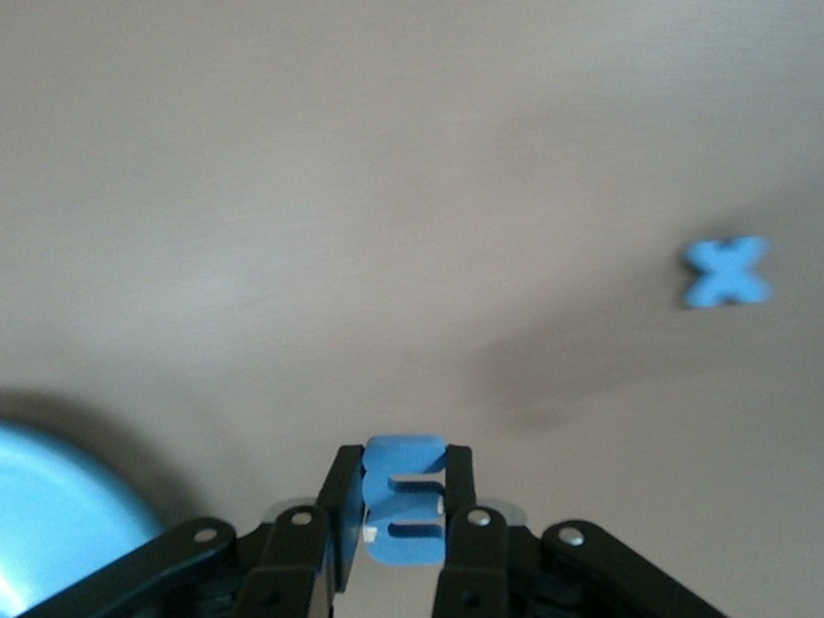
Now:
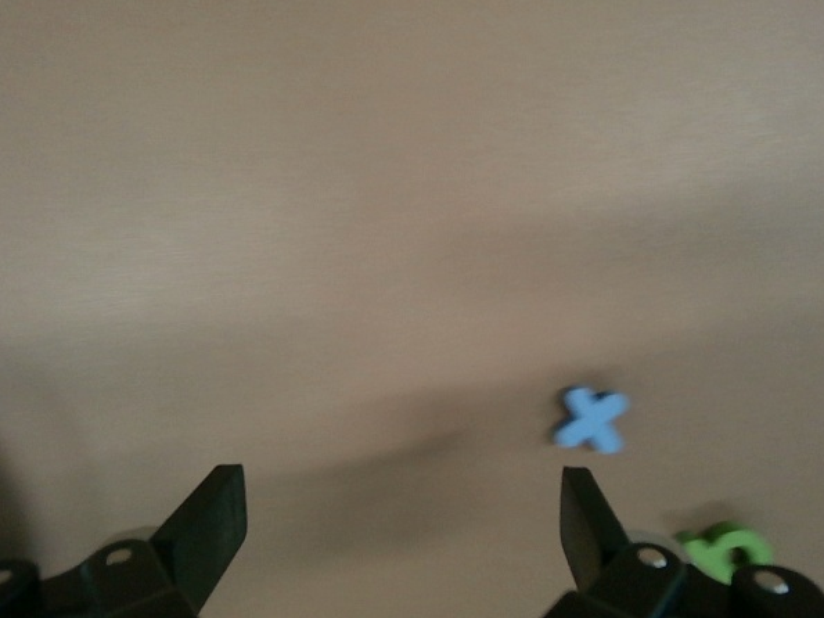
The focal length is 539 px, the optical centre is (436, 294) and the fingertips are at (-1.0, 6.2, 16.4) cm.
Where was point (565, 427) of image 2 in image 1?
[697, 287]
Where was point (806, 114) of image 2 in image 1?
out of view
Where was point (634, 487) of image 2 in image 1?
[793, 331]
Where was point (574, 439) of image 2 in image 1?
[711, 297]
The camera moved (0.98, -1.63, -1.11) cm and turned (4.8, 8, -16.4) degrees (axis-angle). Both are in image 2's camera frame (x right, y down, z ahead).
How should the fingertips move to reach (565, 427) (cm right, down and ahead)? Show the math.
In image 1: (697, 287)
Lens distortion: small
With the camera's turn undone = (697, 287) rotated by (-4.8, -8, 16.4) degrees = (598, 391)
Parallax in y = 391 - 427 = -36 px
Pixels from centre = 391 - 294 = 97 px
Depth = (focal length × move down - pixels from centre × move ahead) / parallax = (539 × (-1.63) - 97 × (-1.11)) / (-36) = (-878.57 - (-107.67)) / (-36) = -770.9 / (-36) = 21.4 cm
Right of the camera = (x - centre x) × depth / focal length = (565 - 436) × 21.4 / 539 = 5.1 cm
Down from the camera = (y - centre y) × depth / focal length = (427 - 294) × 21.4 / 539 = 5.3 cm
From the fingertips = (right, down, depth) - fingertips = (5.1, 5.3, 21.4) - (-1.0, 6.2, 16.4) = (6.1, -0.9, 5.0) cm
If I closed now, would that point be between the fingertips? no
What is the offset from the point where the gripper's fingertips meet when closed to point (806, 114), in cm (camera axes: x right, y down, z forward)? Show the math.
In image 1: out of view, so can't triangulate
Depth by eye ≈ 20.8 cm
Right of the camera ≈ 14.5 cm
Down from the camera ≈ -7.0 cm
From the fingertips = (right, down, depth) - fingertips = (14.5, -7.0, 20.8) - (-1.0, 6.2, 16.4) = (15.5, -13.2, 4.4) cm
If I closed now, would that point be between the fingertips? no
